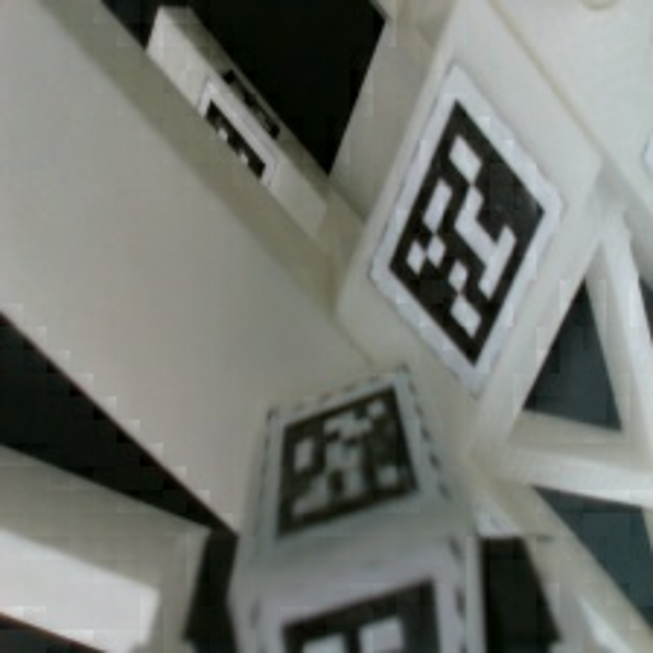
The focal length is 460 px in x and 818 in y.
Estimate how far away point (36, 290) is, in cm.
7.9
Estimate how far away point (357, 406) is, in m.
0.076
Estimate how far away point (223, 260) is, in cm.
7.9
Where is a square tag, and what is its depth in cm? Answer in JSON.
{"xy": [473, 220], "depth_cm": 8.0}
